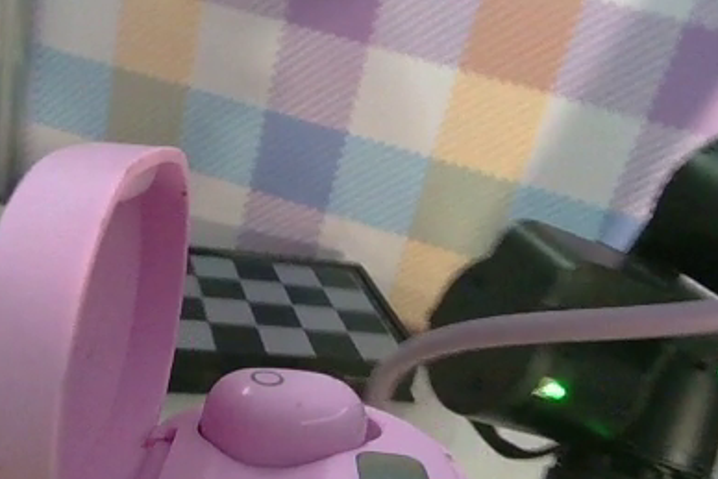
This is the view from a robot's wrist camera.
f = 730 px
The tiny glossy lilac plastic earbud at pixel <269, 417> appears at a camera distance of 8.5 cm.
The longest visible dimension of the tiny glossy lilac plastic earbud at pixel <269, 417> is 2.0 cm.
